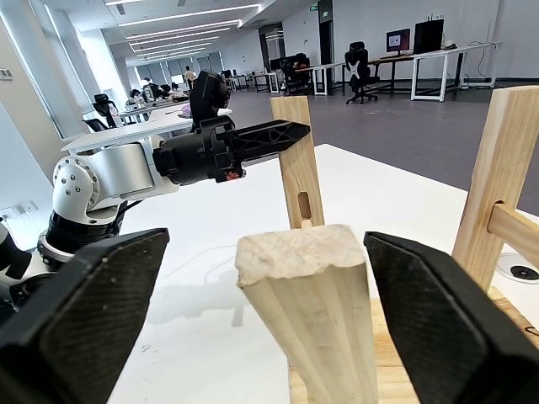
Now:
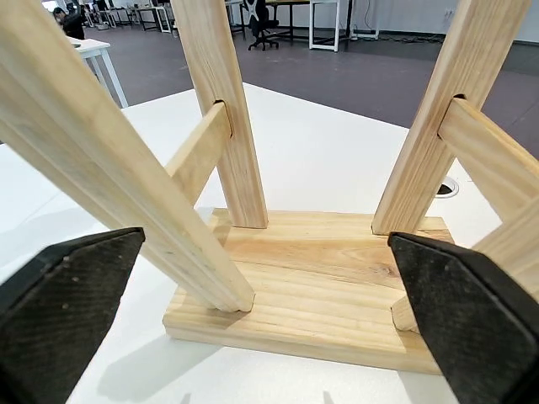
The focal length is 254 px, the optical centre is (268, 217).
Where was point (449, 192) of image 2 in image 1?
[536, 278]
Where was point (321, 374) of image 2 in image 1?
out of view
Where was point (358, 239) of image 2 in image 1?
hidden
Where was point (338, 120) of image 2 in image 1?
[423, 189]
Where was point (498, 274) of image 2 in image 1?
on the gripper
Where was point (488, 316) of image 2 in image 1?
on the gripper
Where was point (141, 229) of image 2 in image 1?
on the gripper
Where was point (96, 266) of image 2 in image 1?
on the gripper
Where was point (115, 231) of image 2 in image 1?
on the gripper
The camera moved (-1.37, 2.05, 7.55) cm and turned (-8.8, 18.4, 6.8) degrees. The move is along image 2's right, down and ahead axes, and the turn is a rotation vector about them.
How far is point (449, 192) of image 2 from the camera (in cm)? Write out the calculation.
In image 1: (536, 278)
Lens distortion: small
Corrected for the turn = (536, 278) rotated by (8.8, -18.4, -6.8) degrees = (404, 208)
Disparity in x = 404 - 449 = -45 px
Pixels from centre = 404 - 268 = 136 px
Depth = (focal length * move right - pixels from centre * move ahead) / disparity = (254 * (-1.37) - 136 * 7.55) / (-45) = (-347.98 - 1026.8) / (-45) = -1374.78 / (-45) = 30.6 cm
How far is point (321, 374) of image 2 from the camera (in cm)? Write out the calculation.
In image 1: out of view, so can't triangulate
Depth by eye ~ 17.8 cm
